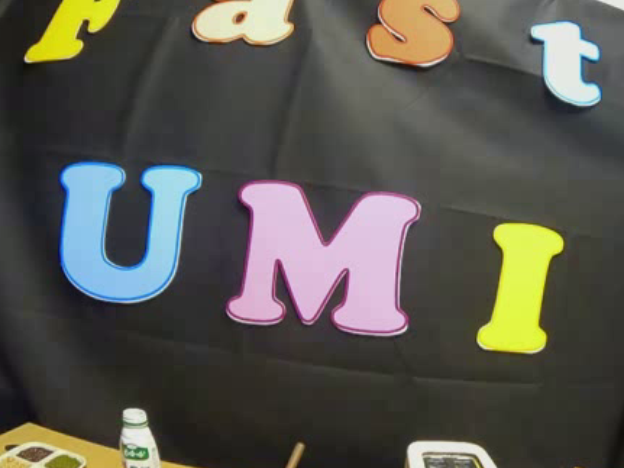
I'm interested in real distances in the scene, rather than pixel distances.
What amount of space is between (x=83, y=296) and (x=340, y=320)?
1.931 feet

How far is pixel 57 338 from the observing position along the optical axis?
3.038 feet

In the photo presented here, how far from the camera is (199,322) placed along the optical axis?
950 millimetres

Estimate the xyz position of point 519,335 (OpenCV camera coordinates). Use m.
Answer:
(0.448, 0.253, 0.921)

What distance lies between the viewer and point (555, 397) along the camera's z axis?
894mm

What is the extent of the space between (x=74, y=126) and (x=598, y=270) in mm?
1308

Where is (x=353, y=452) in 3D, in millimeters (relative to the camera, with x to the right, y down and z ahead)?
(66, 528, 896)

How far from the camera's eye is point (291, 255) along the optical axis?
0.962 m

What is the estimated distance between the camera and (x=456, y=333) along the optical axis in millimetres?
927

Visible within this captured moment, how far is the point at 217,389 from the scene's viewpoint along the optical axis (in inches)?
36.63

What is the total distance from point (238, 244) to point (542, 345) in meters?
0.715

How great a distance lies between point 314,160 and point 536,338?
66.6 centimetres

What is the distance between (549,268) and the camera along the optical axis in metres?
0.942

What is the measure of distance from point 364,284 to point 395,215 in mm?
179

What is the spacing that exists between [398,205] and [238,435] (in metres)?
0.663

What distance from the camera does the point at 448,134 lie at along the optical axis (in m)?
1.002

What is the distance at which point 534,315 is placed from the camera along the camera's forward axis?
92.7 cm

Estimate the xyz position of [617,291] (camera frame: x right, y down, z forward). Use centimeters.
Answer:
(72.4, 15.1, 92.7)
